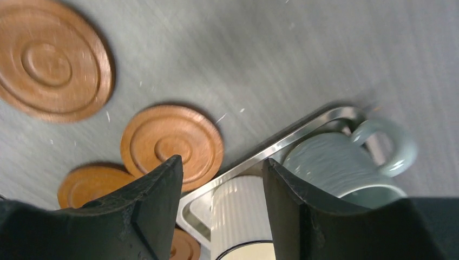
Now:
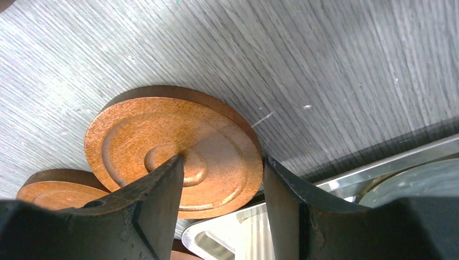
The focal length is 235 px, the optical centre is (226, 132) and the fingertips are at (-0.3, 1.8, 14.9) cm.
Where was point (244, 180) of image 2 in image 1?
[213, 157]
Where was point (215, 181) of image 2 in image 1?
[196, 159]
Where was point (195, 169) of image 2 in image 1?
[183, 151]
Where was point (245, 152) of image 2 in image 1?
[213, 136]
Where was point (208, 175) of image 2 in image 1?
[192, 155]
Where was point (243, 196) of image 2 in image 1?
[213, 168]
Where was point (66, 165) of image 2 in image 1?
[99, 158]
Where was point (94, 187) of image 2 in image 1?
[119, 169]
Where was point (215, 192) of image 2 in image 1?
[196, 167]
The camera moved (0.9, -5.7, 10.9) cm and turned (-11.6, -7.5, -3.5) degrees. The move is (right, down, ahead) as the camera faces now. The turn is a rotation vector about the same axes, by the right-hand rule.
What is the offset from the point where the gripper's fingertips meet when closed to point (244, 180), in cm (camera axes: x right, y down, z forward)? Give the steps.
Same point in image 1: (213, 157)
Lens distortion: small
Corrected for the turn = (213, 157) rotated by (11.6, 7.5, 3.5) degrees = (244, 109)
Disparity in y = 109 − 180 = -71 px
Pixels from centre = 109 − 132 = -23 px
Depth = (focal length × move down − pixels from centre × move ahead) ÷ disparity = (235 × (-5.7) − (-23) × 10.9) ÷ (-71) = (-1339.5 − (-250.7)) ÷ (-71) = -1088.8 ÷ (-71) = 15.3 cm
Right of the camera = (x − centre x) × depth ÷ focal length = (244 − 226) × 15.3 ÷ 235 = 1.2 cm
Down from the camera = (y − centre y) × depth ÷ focal length = (180 − 132) × 15.3 ÷ 235 = 3.1 cm
From the fingertips = (right, down, depth) − fingertips = (1.2, 3.1, 15.3) − (-0.3, 1.8, 14.9) = (1.5, 1.3, 0.4) cm
If I closed now, would that point be between the fingertips? maybe
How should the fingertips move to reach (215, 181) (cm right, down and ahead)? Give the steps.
Same point in image 1: (196, 159)
Lens distortion: small
Corrected for the turn = (196, 159) rotated by (11.6, 7.5, 3.5) degrees = (227, 110)
Disparity in y = 110 − 181 = -71 px
Pixels from centre = 110 − 132 = -22 px
Depth = (focal length × move down − pixels from centre × move ahead) ÷ disparity = (235 × (-5.7) − (-22) × 10.9) ÷ (-71) = (-1339.5 − (-239.8)) ÷ (-71) = -1099.7 ÷ (-71) = 15.5 cm
Right of the camera = (x − centre x) × depth ÷ focal length = (215 − 226) × 15.5 ÷ 235 = -0.7 cm
Down from the camera = (y − centre y) × depth ÷ focal length = (181 − 132) × 15.5 ÷ 235 = 3.2 cm
From the fingertips = (right, down, depth) − fingertips = (-0.7, 3.2, 15.5) − (-0.3, 1.8, 14.9) = (-0.4, 1.4, 0.6) cm
If I closed now, would that point be between the fingertips? maybe
